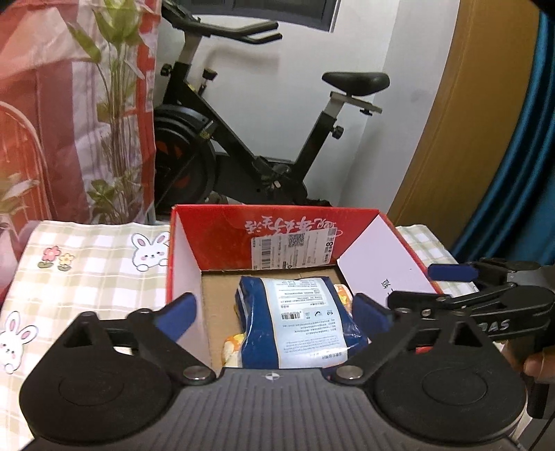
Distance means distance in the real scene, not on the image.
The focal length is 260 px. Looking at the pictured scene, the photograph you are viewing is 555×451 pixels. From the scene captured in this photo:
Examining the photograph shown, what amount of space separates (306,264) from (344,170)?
3.374 feet

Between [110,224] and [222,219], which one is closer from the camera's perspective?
[222,219]

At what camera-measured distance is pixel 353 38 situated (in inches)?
34.95

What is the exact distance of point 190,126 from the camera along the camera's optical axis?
0.90 metres

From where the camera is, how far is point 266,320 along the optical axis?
27.3cm

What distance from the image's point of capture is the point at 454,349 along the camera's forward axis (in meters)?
0.06

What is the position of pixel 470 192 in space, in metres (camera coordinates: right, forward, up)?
(0.640, 0.659, 0.140)

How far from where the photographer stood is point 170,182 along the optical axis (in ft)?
3.39

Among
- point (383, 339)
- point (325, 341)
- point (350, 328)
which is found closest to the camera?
point (383, 339)

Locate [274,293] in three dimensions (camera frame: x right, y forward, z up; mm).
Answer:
(1, 297, -68)

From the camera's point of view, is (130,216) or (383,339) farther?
(130,216)

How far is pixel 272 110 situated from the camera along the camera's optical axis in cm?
112.8

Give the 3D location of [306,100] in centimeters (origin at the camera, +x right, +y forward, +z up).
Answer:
(15.4, 109.4, 62.9)

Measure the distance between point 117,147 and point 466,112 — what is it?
1.01 meters

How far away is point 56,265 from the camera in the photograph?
0.32 metres

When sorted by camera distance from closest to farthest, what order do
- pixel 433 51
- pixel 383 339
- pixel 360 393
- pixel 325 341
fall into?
pixel 360 393 → pixel 383 339 → pixel 325 341 → pixel 433 51

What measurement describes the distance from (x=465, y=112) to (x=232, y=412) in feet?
2.67

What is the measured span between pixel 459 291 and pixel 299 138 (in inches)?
39.70

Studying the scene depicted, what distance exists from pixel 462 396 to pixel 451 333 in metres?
0.03

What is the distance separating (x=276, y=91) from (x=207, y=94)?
0.33m

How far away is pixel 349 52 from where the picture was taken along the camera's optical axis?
93.4cm

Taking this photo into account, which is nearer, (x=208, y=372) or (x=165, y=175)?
(x=208, y=372)

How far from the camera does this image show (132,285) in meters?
0.34
